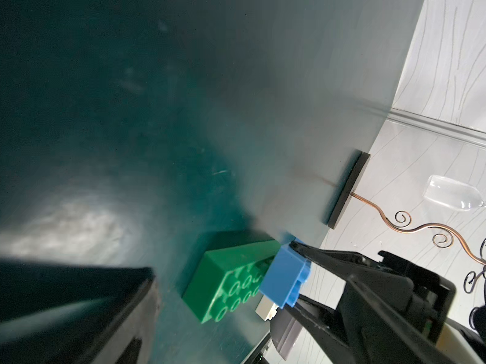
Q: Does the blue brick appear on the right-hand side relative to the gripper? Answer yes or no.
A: yes
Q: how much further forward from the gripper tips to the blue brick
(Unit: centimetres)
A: 4 cm
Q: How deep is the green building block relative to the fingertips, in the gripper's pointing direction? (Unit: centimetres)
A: 2 cm
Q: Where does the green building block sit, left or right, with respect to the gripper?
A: left
